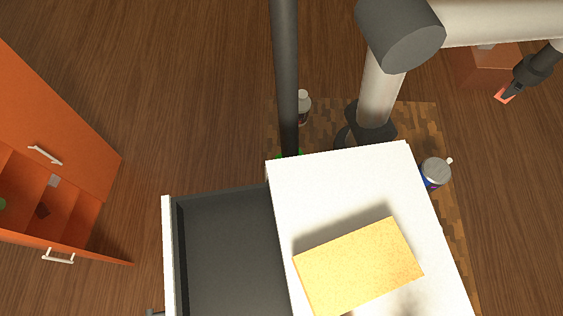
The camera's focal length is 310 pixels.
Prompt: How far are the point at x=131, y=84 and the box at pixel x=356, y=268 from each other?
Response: Roughly 1.91 metres.

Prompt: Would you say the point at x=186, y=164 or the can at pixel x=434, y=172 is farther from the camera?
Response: The point at x=186, y=164.

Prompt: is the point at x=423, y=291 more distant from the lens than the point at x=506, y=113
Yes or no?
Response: No.

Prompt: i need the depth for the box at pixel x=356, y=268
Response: Roughly 0.42 metres.

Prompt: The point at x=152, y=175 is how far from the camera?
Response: Roughly 1.69 metres.

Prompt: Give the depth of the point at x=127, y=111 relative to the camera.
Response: Roughly 1.84 metres.

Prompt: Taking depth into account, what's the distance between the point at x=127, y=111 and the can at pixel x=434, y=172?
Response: Roughly 1.70 metres.

